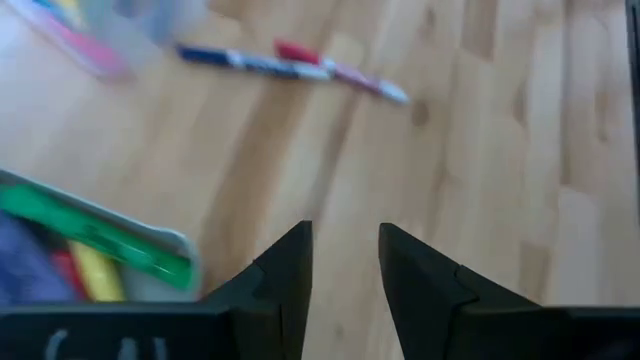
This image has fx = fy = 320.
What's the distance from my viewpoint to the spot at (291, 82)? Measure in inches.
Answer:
about 11.9 inches
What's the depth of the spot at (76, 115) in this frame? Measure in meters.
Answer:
about 0.257 meters
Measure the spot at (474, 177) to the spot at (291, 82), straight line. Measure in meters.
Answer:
about 0.195 meters
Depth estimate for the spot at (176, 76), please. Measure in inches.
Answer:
about 11.2 inches
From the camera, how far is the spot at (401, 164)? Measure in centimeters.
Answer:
about 29.8 centimeters
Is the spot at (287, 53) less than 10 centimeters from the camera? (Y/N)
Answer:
N
